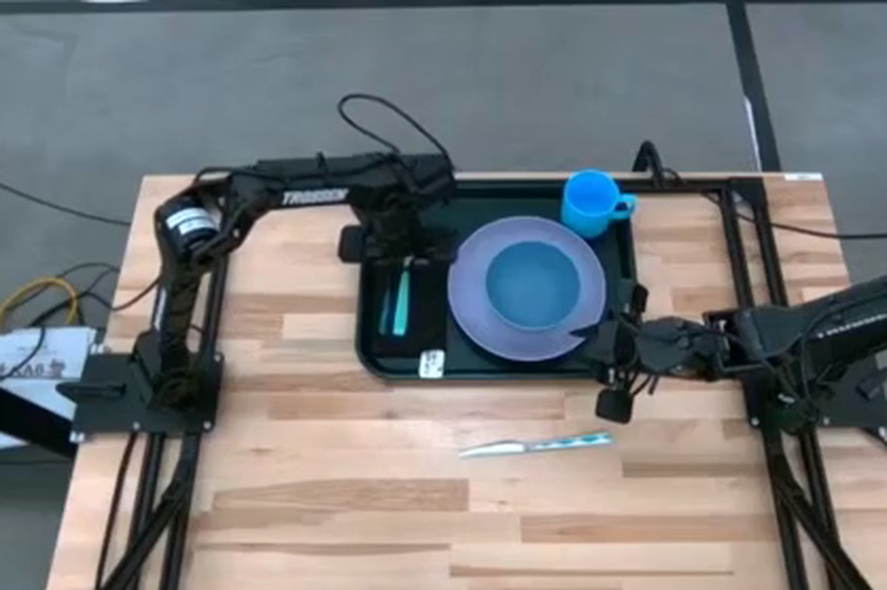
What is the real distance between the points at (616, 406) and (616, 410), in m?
0.005
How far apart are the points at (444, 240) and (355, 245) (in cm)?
13.8
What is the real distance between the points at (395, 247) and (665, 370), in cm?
42.6
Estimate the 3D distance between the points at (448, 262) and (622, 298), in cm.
28.0
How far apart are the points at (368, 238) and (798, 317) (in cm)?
61.4
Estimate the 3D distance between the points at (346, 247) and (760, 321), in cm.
59.6
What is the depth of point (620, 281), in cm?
89.0
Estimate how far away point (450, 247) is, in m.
1.025
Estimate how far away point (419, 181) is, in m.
0.943
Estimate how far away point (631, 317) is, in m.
0.894
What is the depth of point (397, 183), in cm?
87.4
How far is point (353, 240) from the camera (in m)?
1.046
